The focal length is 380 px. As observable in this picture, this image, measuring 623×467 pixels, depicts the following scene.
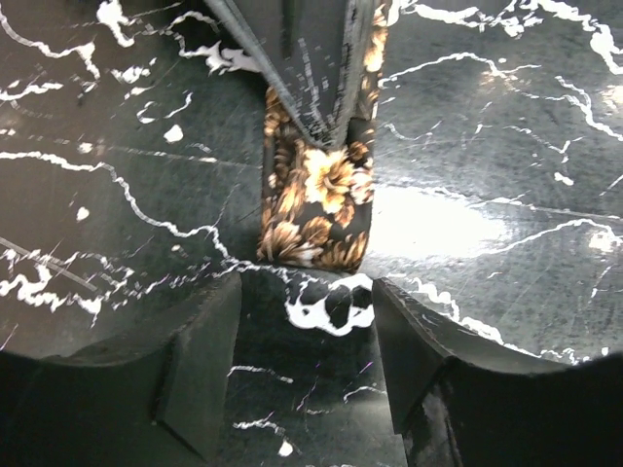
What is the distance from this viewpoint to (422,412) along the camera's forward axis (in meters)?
0.085

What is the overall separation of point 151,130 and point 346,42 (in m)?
0.086

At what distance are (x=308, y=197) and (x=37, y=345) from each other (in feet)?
0.405

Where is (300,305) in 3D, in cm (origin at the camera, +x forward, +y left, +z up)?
(15.6, 0.5, -2.8)

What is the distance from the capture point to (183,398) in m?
0.085

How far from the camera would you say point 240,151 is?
15.6 centimetres

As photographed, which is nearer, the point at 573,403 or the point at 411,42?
the point at 573,403

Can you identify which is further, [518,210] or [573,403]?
[518,210]

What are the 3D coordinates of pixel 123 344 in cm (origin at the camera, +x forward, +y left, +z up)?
(7.7, 3.9, -2.2)

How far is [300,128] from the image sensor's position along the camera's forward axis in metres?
0.140

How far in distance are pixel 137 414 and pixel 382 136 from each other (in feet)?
0.435

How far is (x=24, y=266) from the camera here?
0.150 m

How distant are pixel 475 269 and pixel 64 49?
0.631 feet

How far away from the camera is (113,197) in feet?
0.501

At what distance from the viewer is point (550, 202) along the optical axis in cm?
16.2

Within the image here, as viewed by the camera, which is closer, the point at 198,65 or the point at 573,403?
the point at 573,403

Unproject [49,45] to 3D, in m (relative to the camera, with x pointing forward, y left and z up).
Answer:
(0.152, 0.107, 0.078)

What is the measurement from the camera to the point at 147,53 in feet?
0.506

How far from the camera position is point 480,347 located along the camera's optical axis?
7.7 cm

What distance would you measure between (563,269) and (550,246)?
0.037 ft

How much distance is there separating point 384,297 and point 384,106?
0.268ft
